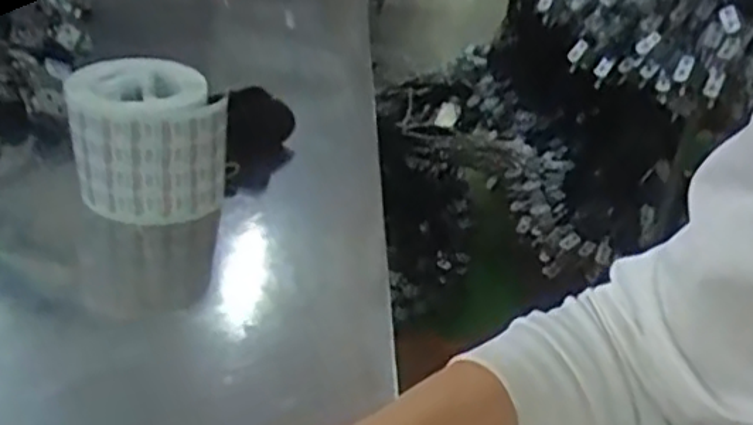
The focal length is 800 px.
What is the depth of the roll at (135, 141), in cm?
70.6
